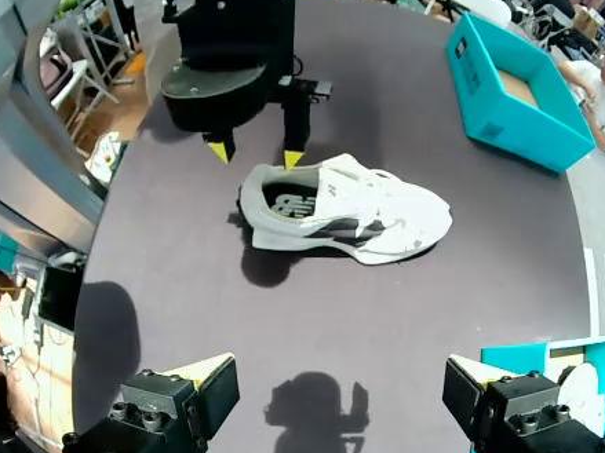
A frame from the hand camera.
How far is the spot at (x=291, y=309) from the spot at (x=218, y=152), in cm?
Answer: Straight line: 21.7 centimeters.
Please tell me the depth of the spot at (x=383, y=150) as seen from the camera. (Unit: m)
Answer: The spot at (x=383, y=150) sits about 0.474 meters away.
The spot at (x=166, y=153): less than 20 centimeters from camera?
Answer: no
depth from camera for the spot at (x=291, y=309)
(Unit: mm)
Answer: The camera is 372 millimeters from the spot at (x=291, y=309).
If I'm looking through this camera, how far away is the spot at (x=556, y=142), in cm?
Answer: I'd estimate 41.7 centimeters.
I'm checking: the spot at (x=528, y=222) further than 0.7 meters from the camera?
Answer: no
